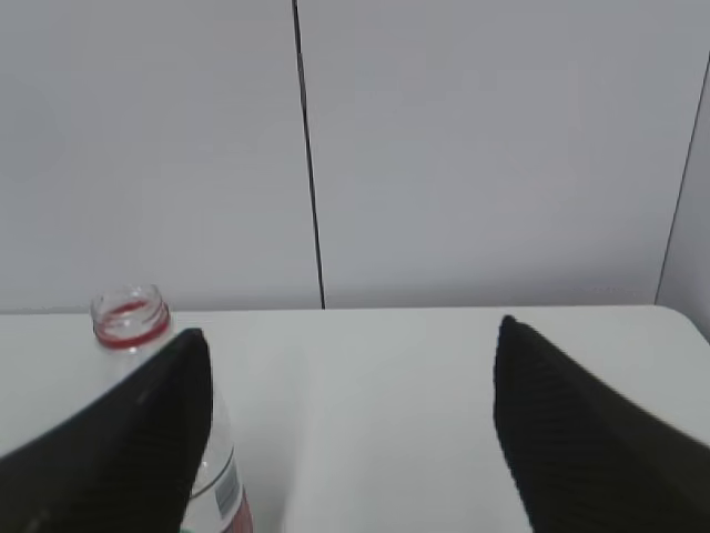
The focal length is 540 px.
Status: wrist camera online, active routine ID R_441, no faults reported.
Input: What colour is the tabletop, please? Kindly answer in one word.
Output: White
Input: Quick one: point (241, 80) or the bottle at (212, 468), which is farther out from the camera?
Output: Point (241, 80) is more distant.
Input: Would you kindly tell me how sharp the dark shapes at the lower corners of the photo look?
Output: The dark shapes at the lower corners look blurry and out of focus.
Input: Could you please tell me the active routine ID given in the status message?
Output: The active routine ID is R_441.
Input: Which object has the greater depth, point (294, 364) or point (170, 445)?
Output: That would be point (294, 364).
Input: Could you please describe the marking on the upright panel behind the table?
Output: A thin dark vertical line
